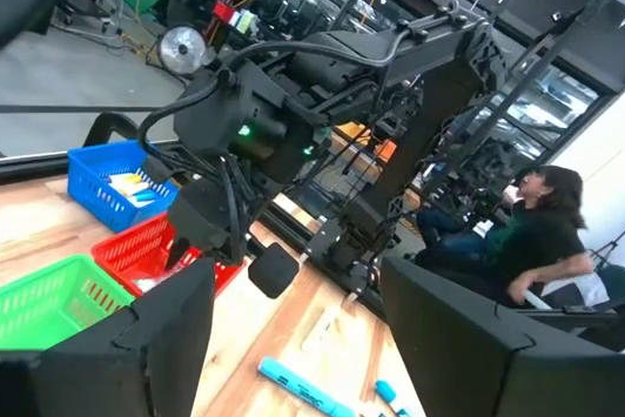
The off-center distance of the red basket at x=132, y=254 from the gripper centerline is 16 centimetres left.
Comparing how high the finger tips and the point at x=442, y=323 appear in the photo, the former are higher.
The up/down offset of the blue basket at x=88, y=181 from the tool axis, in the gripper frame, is 6 centimetres down.
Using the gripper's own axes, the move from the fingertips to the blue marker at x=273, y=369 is 0 centimetres left, 24 centimetres down and 23 centimetres forward.
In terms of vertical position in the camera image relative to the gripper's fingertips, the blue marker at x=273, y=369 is further down.
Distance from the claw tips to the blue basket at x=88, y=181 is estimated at 40 centimetres.
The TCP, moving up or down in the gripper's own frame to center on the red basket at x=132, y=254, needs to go 13 centimetres down.
